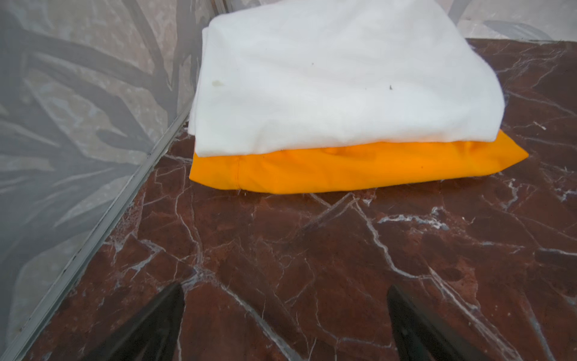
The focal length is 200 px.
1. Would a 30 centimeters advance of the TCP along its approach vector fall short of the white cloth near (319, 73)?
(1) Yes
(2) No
2
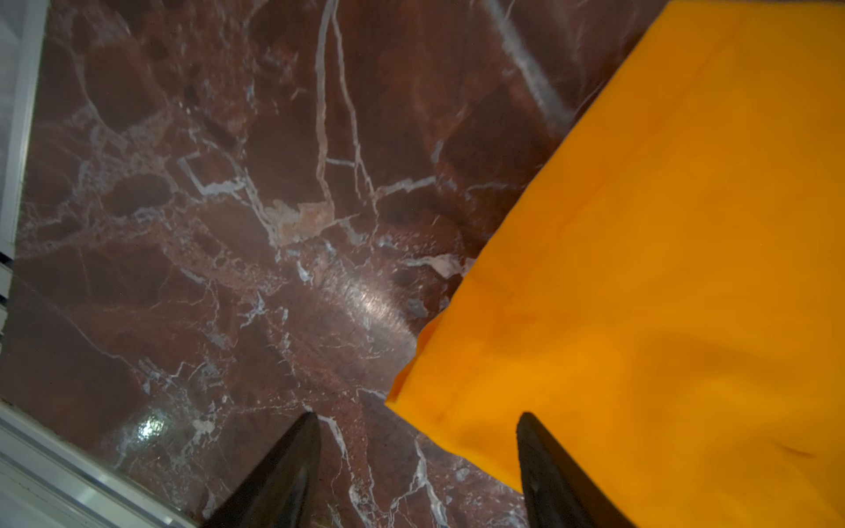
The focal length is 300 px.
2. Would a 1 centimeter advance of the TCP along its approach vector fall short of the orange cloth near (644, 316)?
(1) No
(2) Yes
2
